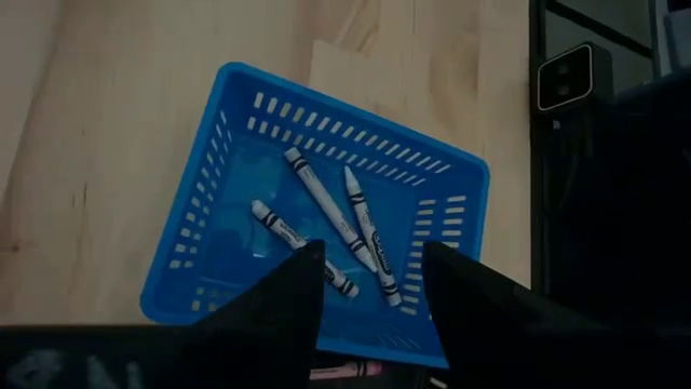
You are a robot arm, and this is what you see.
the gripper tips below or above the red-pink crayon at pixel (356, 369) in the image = above
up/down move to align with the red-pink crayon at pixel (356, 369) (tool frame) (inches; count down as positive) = 4.4
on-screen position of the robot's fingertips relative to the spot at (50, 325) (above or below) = above
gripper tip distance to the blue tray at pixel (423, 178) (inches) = 4.9
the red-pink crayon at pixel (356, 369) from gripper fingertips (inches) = 5.1
